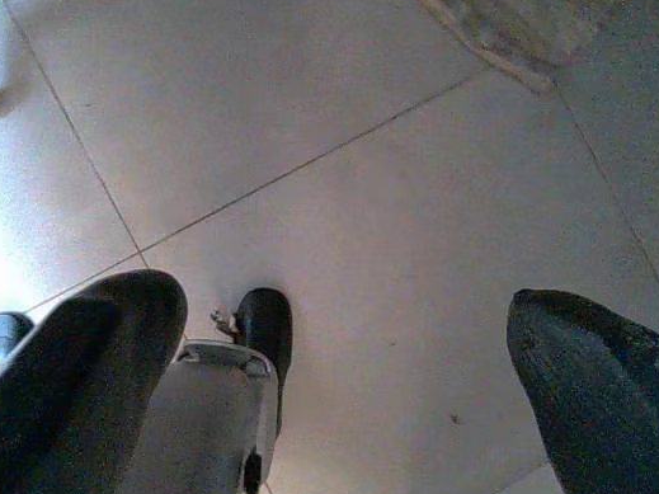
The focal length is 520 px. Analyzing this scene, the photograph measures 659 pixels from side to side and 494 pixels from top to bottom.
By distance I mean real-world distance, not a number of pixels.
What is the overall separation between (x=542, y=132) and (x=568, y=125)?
36 mm

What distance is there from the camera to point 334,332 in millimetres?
641

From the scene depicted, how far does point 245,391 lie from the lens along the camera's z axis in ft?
0.94

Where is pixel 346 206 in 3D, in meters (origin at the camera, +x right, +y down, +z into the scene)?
(0.020, -0.051, 0.647)

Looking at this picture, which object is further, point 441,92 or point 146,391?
point 441,92

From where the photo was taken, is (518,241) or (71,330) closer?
(71,330)

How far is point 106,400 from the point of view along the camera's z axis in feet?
0.22

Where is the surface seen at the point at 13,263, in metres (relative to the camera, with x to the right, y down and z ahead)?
(-0.383, 0.020, 0.600)

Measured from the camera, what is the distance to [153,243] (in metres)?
0.62

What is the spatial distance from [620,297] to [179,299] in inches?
28.20

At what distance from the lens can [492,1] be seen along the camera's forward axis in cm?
68.1

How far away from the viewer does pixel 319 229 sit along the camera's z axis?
643mm

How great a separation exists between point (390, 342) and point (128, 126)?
420mm

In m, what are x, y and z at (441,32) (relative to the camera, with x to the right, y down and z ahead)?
(0.143, -0.275, 0.665)

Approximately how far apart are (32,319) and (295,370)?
0.33 m

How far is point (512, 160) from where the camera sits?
0.67 meters

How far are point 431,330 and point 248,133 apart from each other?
33.7 cm

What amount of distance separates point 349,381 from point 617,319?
584 millimetres

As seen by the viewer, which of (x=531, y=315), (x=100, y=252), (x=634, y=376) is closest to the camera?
(x=634, y=376)

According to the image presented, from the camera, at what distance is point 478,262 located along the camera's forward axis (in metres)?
0.66

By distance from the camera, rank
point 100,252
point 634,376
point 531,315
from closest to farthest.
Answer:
point 634,376, point 531,315, point 100,252

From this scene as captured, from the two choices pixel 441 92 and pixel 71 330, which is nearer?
pixel 71 330

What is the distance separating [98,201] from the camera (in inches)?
24.06
